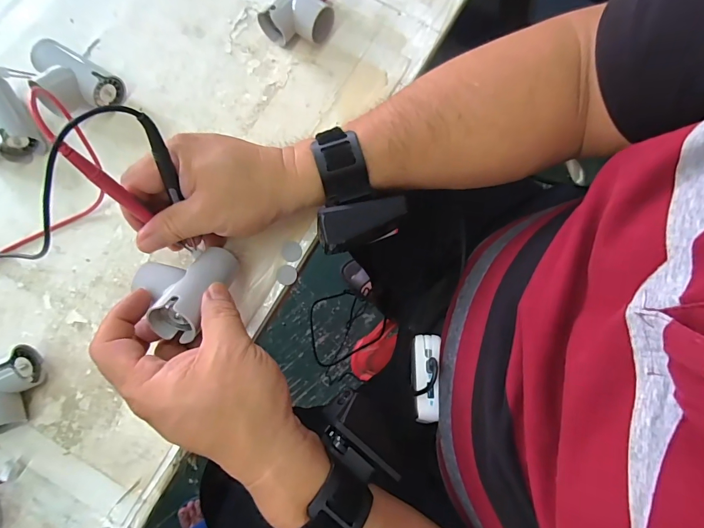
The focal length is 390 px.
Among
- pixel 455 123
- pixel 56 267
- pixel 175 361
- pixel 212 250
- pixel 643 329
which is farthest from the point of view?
pixel 56 267

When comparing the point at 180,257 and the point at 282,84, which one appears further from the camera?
the point at 282,84

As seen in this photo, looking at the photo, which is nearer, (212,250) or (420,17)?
(212,250)

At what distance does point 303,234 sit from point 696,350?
0.269 m

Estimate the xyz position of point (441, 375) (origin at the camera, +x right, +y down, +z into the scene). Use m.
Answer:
(0.072, 0.090, 0.311)

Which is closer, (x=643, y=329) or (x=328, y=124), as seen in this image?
(x=643, y=329)

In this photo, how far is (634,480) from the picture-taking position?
172 mm

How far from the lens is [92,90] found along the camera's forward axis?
0.341 metres

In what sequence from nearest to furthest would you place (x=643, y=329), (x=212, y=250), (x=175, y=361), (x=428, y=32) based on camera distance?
(x=643, y=329), (x=175, y=361), (x=212, y=250), (x=428, y=32)

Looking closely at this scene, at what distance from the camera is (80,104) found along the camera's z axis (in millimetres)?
347

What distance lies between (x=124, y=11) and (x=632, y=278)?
49.9 cm

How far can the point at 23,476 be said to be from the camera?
29.7 cm

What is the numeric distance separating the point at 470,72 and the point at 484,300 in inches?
6.55

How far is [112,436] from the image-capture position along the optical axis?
0.309m

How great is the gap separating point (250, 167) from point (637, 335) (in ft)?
0.812

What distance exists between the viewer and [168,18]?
0.389 m

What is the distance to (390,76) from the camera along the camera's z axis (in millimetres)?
379

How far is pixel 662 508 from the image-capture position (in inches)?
6.01

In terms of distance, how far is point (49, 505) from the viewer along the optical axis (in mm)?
296

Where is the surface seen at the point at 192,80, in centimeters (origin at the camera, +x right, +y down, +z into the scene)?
(-15.6, -17.9, 37.7)

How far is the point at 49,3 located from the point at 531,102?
18.59 inches

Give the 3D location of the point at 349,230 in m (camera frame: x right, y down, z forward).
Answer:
(-0.002, -0.025, 0.287)

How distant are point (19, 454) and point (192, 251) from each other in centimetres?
20.4
